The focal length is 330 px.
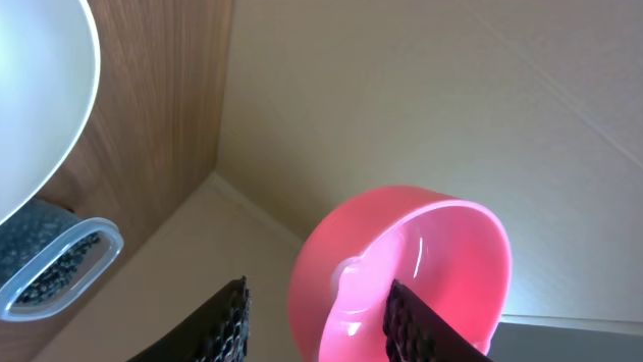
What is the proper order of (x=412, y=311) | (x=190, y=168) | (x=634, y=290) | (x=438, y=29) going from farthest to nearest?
(x=190, y=168) → (x=634, y=290) → (x=438, y=29) → (x=412, y=311)

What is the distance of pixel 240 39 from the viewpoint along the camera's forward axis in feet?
1.549

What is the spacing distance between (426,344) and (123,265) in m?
0.888

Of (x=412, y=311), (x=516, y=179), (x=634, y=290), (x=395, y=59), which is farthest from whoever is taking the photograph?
(x=634, y=290)

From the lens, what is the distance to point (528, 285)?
1.752 ft

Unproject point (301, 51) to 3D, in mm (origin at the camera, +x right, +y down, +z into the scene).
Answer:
(-26, -168, 428)

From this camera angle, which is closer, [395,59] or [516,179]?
[395,59]

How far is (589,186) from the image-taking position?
0.344 metres

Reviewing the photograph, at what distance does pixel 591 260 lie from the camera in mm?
419

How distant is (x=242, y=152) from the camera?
0.755m

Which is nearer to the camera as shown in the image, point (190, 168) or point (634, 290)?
point (634, 290)

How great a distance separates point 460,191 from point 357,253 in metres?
0.415

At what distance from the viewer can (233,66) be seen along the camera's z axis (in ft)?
1.742

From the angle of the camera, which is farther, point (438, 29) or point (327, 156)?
point (327, 156)

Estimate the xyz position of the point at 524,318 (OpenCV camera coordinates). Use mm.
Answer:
(378, 257, 609)

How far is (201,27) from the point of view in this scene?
0.397 metres

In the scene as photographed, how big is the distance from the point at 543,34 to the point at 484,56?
0.161 feet

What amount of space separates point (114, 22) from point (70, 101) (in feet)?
0.537

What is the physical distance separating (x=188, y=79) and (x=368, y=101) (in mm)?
249

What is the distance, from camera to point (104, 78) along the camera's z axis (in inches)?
12.36

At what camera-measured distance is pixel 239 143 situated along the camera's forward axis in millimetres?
726

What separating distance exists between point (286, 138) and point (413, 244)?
503 millimetres

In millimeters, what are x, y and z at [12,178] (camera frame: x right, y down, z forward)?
(-156, -1, 166)
